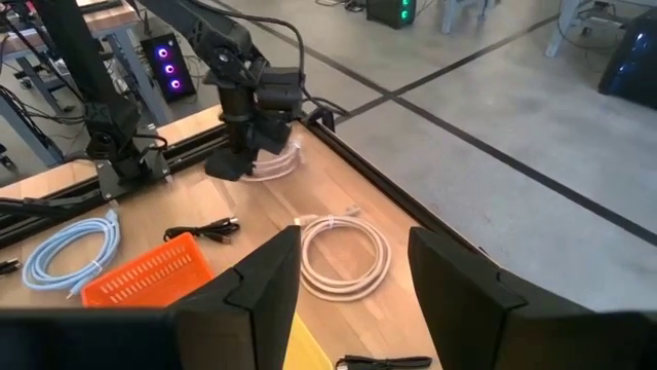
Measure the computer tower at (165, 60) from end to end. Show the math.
Physical span: about 46.6 cm
Endpoints: (156, 37), (180, 99)
Span in pixels = sqrt((180 - 156)^2 + (99 - 37)^2) = 66 px
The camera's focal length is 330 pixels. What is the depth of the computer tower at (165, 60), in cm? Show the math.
Depth = focal length * physical span / span in pixels = 330 * 46.6 / 66 = 233.0 cm
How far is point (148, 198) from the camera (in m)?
0.640
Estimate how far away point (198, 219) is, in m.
0.594
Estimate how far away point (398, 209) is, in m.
0.577
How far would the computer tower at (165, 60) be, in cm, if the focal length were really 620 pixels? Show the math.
Depth = focal length * physical span / span in pixels = 620 * 46.6 / 66 = 437.8 cm
